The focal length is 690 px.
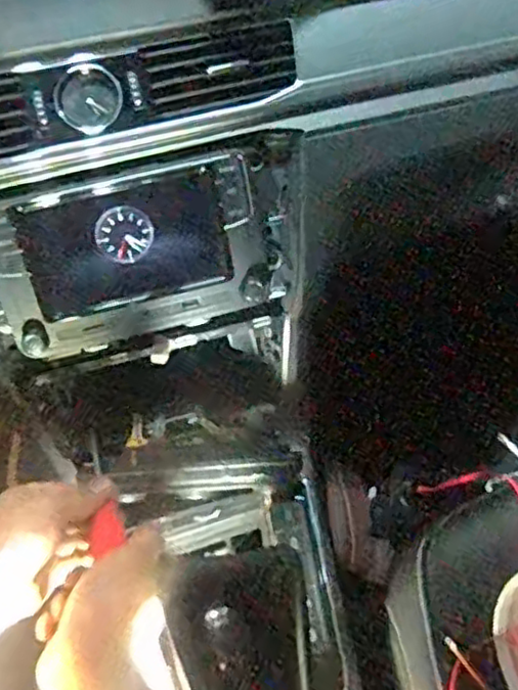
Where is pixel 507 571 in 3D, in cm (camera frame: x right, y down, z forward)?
(21.0, 19.1, 60.6)

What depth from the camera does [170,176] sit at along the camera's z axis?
52.1 cm

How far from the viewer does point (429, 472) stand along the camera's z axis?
2.653 ft

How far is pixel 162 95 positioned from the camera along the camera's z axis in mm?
501

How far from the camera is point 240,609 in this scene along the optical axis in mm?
480

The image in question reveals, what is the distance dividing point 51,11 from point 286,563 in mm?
452

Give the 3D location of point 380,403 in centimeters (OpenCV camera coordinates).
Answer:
(13.5, 6.3, 77.7)

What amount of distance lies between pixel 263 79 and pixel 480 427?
49.2 centimetres

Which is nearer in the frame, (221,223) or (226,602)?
(226,602)

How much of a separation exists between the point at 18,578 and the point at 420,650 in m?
0.323

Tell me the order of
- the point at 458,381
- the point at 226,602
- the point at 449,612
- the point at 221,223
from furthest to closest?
the point at 458,381 > the point at 449,612 > the point at 221,223 > the point at 226,602

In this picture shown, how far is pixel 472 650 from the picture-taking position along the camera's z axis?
578mm

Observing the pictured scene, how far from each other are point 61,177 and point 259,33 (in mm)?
186

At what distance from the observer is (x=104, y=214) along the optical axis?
0.523 metres

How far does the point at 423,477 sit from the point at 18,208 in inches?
21.21

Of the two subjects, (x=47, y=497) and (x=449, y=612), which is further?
(x=449, y=612)

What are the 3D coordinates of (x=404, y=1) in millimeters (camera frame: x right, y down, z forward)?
(113, -267, 513)

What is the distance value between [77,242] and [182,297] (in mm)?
93

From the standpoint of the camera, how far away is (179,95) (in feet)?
1.652

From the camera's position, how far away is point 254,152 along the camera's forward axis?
0.526 m

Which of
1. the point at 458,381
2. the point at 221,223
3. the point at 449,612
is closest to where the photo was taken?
the point at 221,223

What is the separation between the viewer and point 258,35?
0.503 metres
